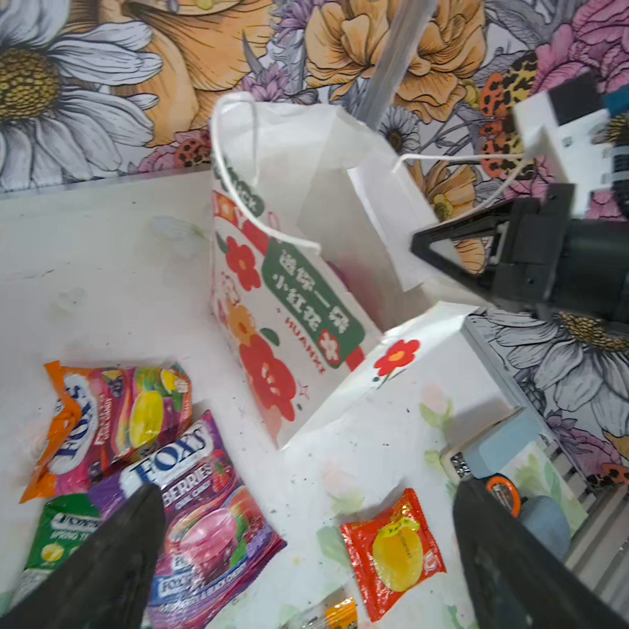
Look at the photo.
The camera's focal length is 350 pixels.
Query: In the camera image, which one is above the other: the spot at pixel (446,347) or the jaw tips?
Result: the spot at pixel (446,347)
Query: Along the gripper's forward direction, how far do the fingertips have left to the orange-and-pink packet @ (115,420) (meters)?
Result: 0.200 meters
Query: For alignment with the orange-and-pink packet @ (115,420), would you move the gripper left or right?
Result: left
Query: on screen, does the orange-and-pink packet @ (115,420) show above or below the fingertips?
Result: above
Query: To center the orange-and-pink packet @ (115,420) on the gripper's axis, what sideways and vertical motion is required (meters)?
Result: left by 0.187 meters; down by 0.161 meters
